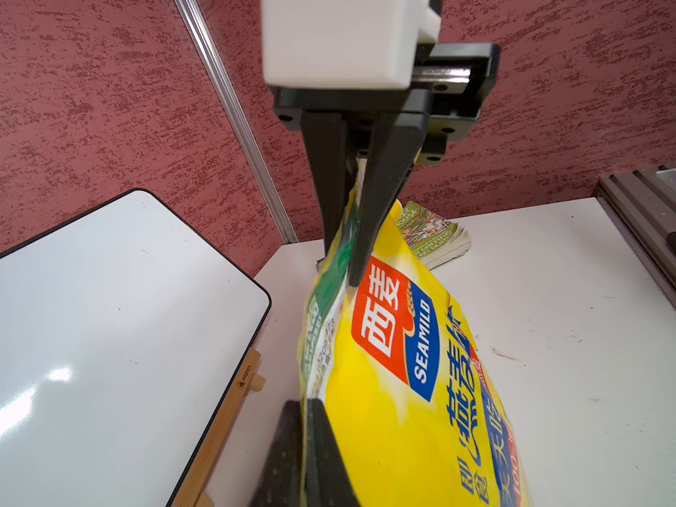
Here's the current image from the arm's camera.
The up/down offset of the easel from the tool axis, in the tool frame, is twenty-five centimetres down.
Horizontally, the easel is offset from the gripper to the left.
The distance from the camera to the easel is thirty-four centimetres.
